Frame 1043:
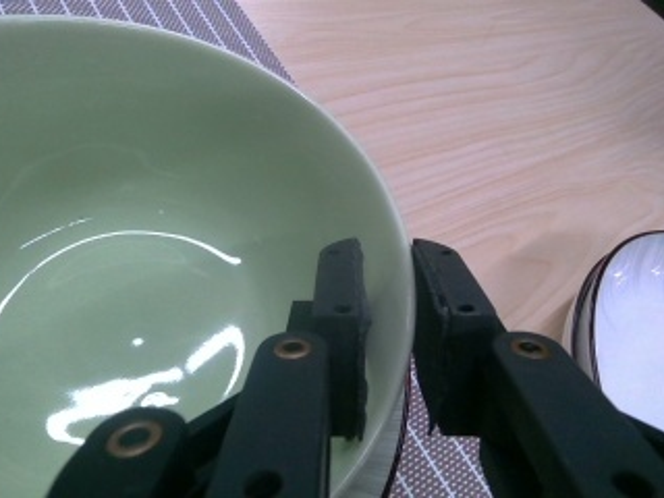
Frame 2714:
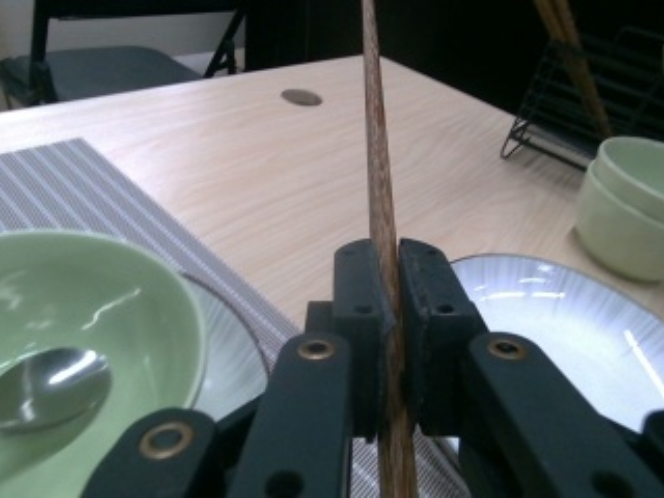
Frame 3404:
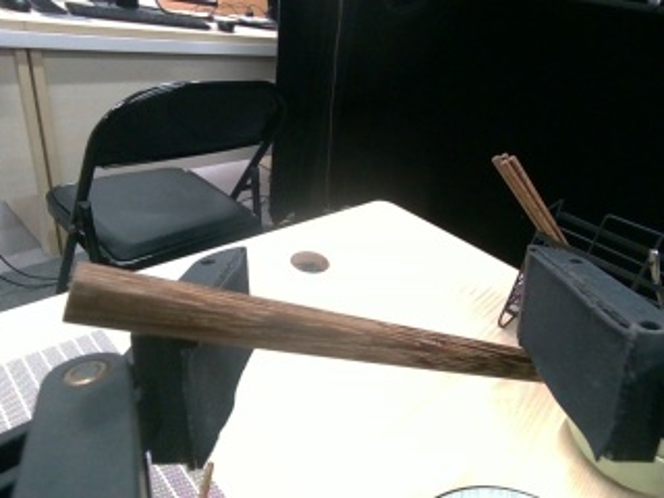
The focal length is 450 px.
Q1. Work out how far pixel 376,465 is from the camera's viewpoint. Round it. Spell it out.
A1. Thirty-four centimetres.

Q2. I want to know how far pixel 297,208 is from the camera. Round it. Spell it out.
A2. One hundred seventy-nine centimetres.

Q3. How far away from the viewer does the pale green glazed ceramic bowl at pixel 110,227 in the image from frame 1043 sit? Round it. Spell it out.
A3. Sixteen centimetres.

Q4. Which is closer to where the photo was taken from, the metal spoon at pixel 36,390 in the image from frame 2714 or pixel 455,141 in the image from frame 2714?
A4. The metal spoon at pixel 36,390 in the image from frame 2714.

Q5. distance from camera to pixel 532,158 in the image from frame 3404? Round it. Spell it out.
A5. One hundred eighteen centimetres.

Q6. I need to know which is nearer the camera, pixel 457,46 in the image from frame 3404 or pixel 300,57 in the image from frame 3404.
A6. Pixel 457,46 in the image from frame 3404.

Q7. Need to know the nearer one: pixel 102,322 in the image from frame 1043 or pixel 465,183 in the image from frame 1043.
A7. Pixel 102,322 in the image from frame 1043.

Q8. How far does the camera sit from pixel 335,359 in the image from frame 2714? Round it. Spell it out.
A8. Seven centimetres.

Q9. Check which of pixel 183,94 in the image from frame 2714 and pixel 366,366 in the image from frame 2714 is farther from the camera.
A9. Pixel 183,94 in the image from frame 2714.

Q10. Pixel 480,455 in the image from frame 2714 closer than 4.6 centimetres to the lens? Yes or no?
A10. No.

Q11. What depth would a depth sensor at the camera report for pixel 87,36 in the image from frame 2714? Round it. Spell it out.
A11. One hundred thirty-nine centimetres.

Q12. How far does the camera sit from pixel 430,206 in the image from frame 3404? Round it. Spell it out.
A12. One hundred forty-seven centimetres.

